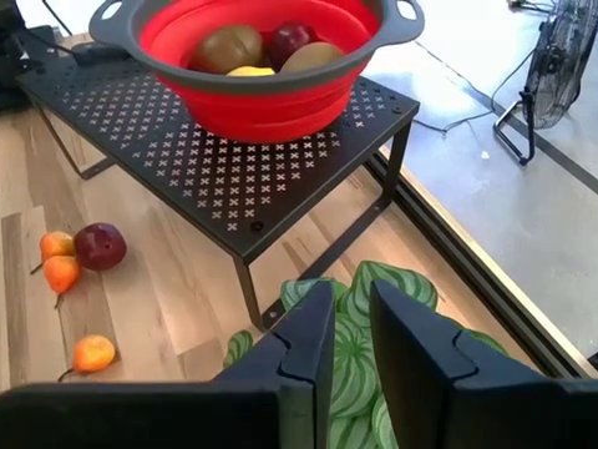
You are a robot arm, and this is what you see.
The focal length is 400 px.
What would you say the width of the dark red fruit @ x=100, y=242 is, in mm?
44 mm
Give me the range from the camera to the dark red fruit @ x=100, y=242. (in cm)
38.5 cm
